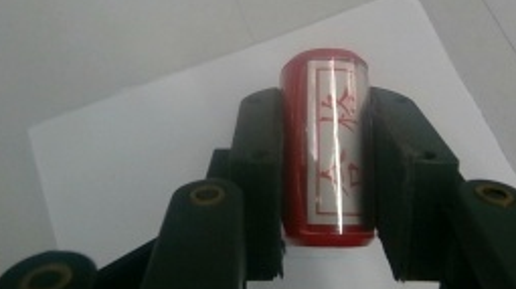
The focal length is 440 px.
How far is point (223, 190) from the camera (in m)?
0.072
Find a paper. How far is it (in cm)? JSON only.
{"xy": [122, 150], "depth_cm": 15.1}
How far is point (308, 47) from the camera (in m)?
0.164
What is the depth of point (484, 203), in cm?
6.8
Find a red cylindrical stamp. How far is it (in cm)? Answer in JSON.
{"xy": [328, 215], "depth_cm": 8.9}
